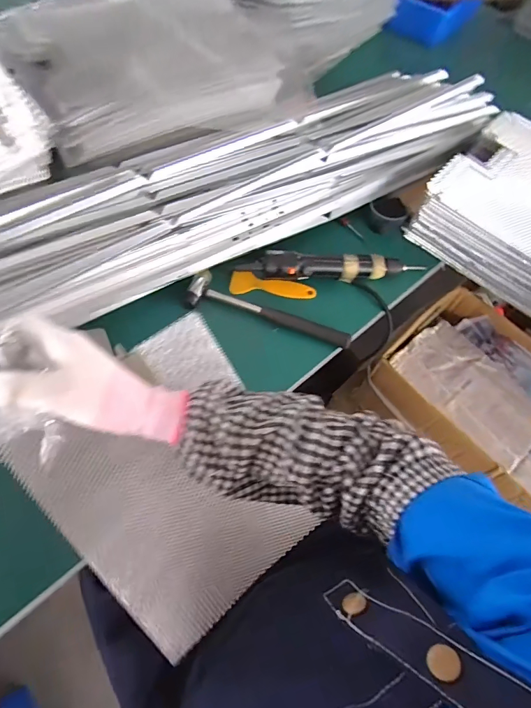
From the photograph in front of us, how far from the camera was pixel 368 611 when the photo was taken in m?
0.253

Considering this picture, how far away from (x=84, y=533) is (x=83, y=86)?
0.582 meters

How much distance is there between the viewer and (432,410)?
654 millimetres

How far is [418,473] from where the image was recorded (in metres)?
0.316

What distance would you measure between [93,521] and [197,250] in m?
0.357

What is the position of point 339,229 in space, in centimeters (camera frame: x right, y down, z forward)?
(12.7, -21.4, 68.1)

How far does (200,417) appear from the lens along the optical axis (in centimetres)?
33.4

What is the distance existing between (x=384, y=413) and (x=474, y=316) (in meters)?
0.270

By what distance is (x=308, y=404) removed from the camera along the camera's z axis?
1.220 feet

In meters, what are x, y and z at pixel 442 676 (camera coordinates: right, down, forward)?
(0.088, 0.160, 0.197)

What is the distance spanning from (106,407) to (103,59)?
20.89 inches

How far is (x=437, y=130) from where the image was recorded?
64.6 cm

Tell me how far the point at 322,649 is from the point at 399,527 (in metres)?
0.105

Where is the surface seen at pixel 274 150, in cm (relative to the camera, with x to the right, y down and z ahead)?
(1.4, -30.4, 59.4)

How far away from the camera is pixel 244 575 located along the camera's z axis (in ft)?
1.704

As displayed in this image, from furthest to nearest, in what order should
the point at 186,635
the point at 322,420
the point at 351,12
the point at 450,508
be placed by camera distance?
1. the point at 351,12
2. the point at 186,635
3. the point at 322,420
4. the point at 450,508

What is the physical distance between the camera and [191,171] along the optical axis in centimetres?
55.9

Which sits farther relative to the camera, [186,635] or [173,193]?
[173,193]

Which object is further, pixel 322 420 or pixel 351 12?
pixel 351 12

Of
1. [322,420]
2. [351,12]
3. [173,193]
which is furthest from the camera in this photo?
[351,12]

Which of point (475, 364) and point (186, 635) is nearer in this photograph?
point (186, 635)

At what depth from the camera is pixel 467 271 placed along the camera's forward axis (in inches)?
24.90

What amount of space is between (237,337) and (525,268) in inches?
16.71
